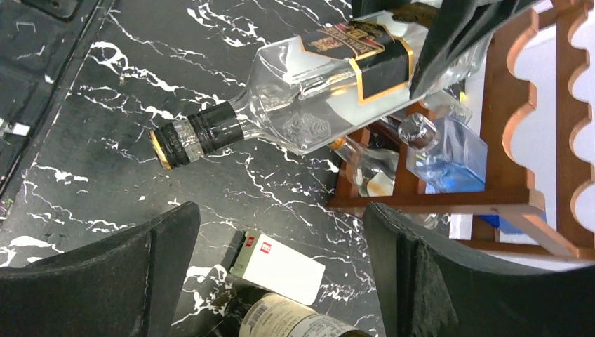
Moving the labelled bottle located at 302,319 toward the rack located at 495,126: is that a move to the left or to the right in this view? Right
In this gripper-camera shot, is the white card located at 281,267 positioned within 10 cm of the fingertips, measured point to point? (Y/N) N
Which lateral direction should the end effector move to line up with the wine bottle located at 323,77? Right
Up or down: where is the wine bottle located at 323,77 in the image relative to the white card located at 281,267? Up
As the frame is displayed, does the labelled bottle located at 302,319 sit down or up from the white card located at 281,267? Down
On screen, is the labelled bottle located at 302,319 positioned down or up compared with the rack located at 495,126? Down
Is the wine bottle located at 323,77 farther from or closer to the camera than the white card located at 281,267? State which. Closer
